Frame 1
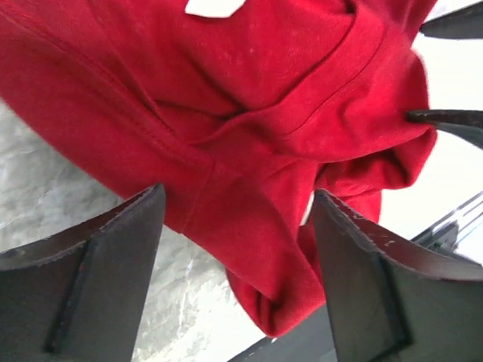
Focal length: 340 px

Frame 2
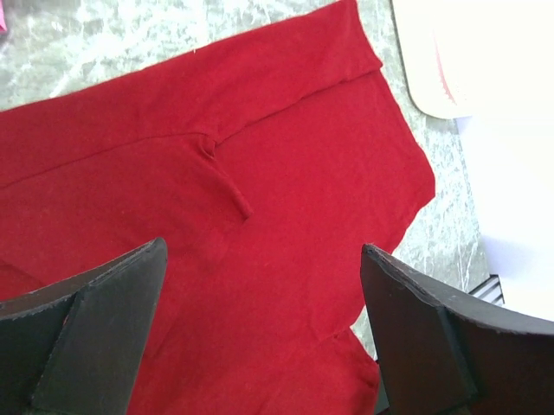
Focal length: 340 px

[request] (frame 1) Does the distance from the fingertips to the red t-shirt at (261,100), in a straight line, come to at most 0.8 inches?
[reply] No.
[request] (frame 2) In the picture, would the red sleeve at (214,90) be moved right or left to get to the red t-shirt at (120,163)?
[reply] Left.
